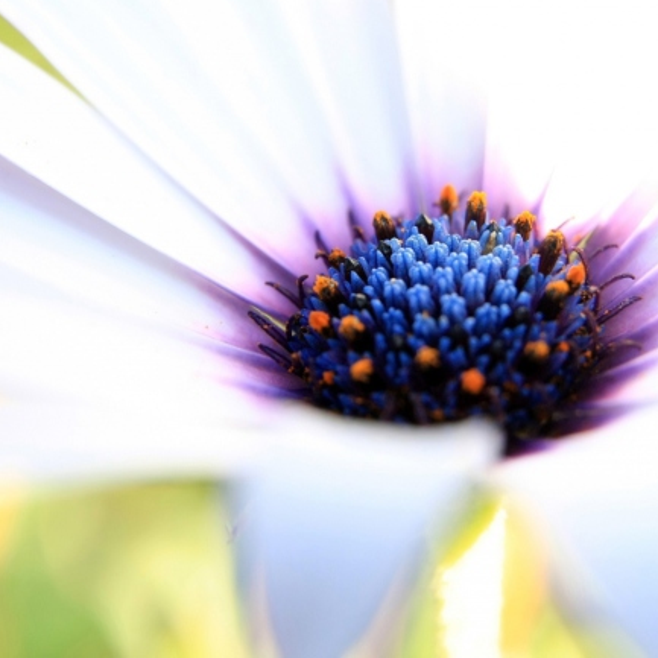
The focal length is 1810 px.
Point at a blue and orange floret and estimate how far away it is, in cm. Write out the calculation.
Location: (447, 322)
Opposite edges: (259, 322), (605, 316)
Span in the image = sqrt((605 - 259)**2 + (322 - 316)**2) = 346 px
Physical span ~ 1.2 cm
Distance from the camera = focal length * physical span / span in the image = 1810 * 1.2 / 346 = 6.3 cm
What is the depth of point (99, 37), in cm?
6.6
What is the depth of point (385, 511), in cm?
4.3
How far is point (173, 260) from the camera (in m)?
0.066
